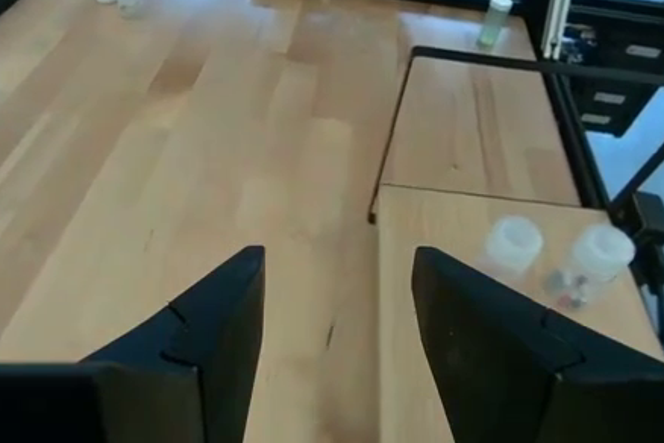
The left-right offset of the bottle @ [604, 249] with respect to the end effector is 19.2 cm right.
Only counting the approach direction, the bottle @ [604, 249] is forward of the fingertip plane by 19.1 cm.
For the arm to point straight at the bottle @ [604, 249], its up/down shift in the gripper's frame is 8.9 cm down.
